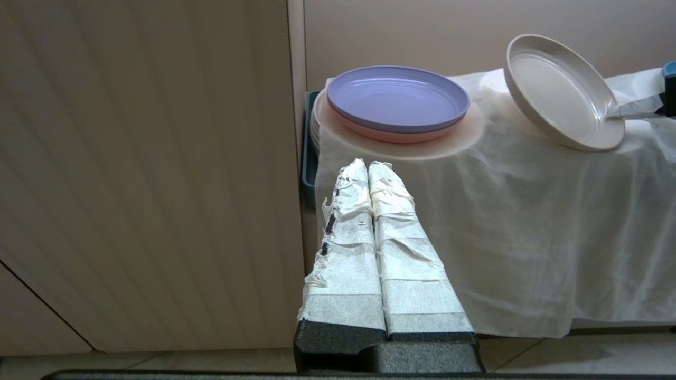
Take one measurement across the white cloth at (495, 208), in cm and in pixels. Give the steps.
Real span ≈ 36.1 cm
Opposite edges: (495, 93), (495, 334)
Span in the image = 334 - 93 = 241 px
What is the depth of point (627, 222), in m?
0.480
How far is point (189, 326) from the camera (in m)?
0.612
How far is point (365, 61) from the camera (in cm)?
69.8
